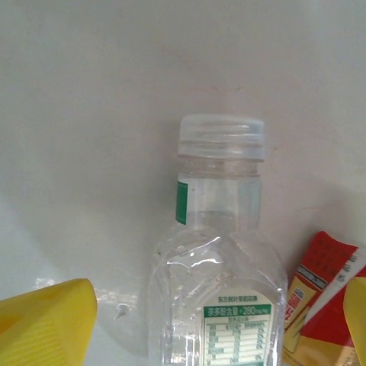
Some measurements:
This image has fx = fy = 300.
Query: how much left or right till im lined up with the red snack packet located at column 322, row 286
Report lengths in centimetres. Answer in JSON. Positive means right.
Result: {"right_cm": 5.6}
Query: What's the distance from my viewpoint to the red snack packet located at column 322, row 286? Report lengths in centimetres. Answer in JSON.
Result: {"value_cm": 16.0}
